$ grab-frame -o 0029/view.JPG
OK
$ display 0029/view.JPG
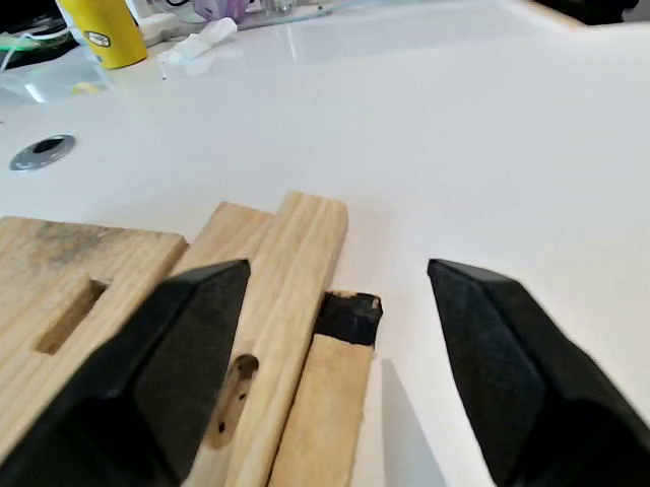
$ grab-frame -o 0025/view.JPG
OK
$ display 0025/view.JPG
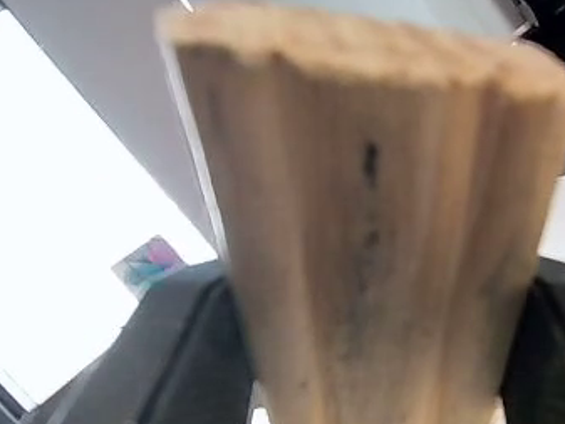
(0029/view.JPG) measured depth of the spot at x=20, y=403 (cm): 12.0
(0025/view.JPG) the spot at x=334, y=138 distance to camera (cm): 6.1
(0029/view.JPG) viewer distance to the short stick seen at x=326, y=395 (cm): 11.8
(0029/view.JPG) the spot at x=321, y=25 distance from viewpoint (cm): 48.0
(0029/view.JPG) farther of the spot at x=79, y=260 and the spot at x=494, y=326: spot at x=79, y=260
